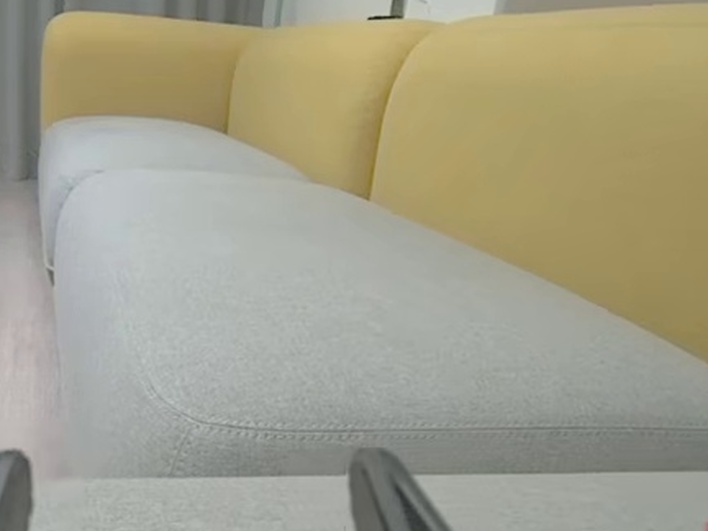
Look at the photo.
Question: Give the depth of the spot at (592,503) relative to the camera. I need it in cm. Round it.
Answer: roughly 39 cm

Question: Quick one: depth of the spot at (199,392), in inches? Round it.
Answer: roughly 22 in

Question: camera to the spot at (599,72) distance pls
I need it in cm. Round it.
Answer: roughly 112 cm

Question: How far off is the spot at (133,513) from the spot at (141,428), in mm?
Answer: roughly 245 mm

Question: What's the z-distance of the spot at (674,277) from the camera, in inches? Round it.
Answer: roughly 37 in

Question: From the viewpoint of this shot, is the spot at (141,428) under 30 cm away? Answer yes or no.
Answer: no

